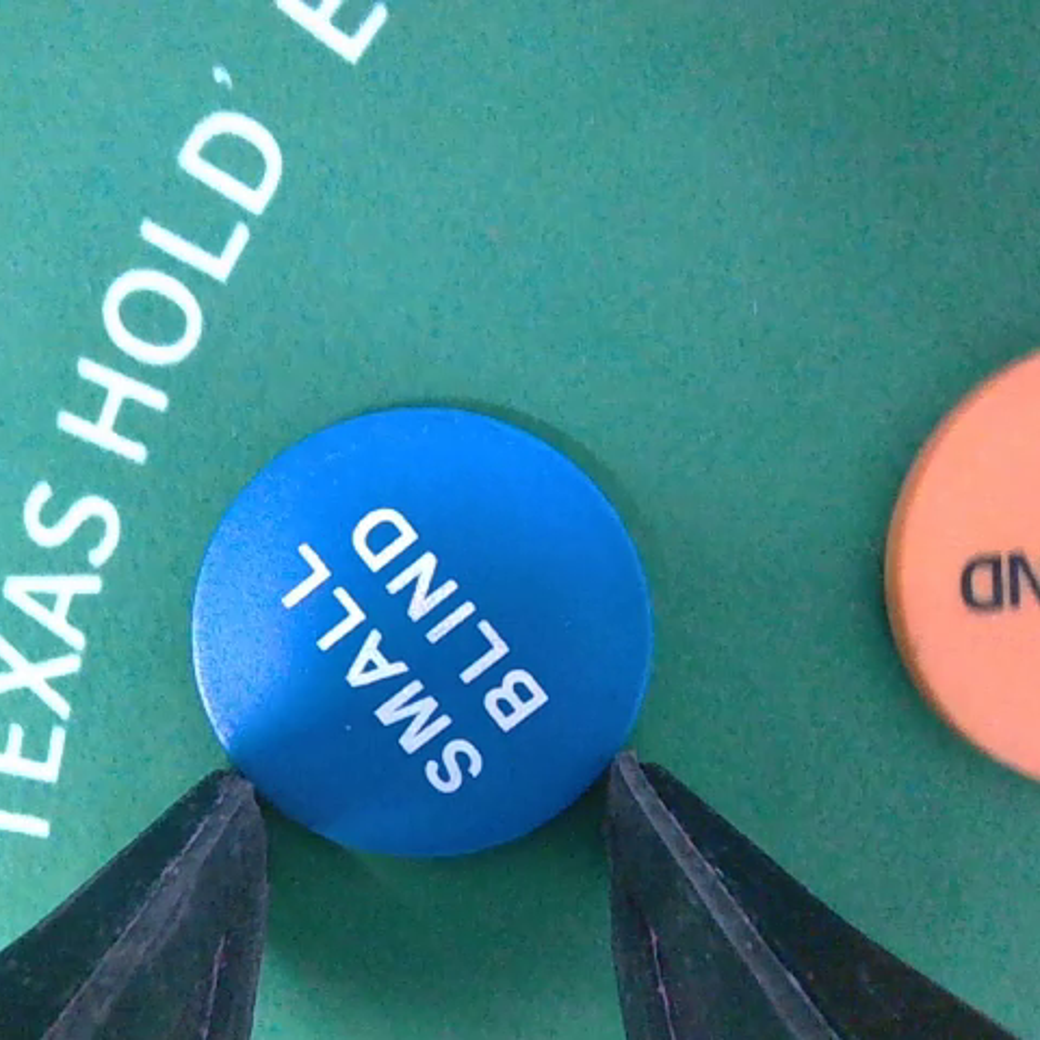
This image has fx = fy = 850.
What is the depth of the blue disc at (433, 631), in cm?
8.7
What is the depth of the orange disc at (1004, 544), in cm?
8.9
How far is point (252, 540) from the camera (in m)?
0.086
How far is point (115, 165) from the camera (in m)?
0.087
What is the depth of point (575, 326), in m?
0.088
